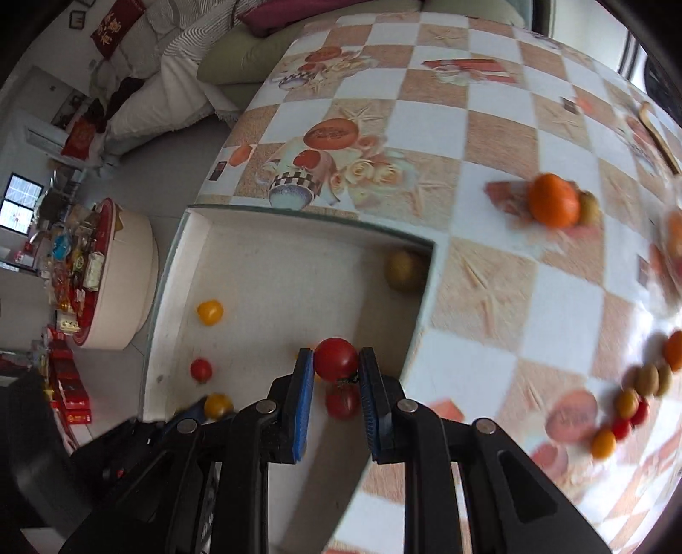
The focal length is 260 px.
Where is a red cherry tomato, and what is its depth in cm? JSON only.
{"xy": [335, 360], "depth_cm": 11.6}
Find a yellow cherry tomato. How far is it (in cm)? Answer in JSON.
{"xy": [209, 310], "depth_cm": 18.9}
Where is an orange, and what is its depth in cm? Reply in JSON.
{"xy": [543, 204], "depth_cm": 11.9}
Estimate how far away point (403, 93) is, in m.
0.189
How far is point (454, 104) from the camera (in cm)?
17.1
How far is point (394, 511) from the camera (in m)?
0.136
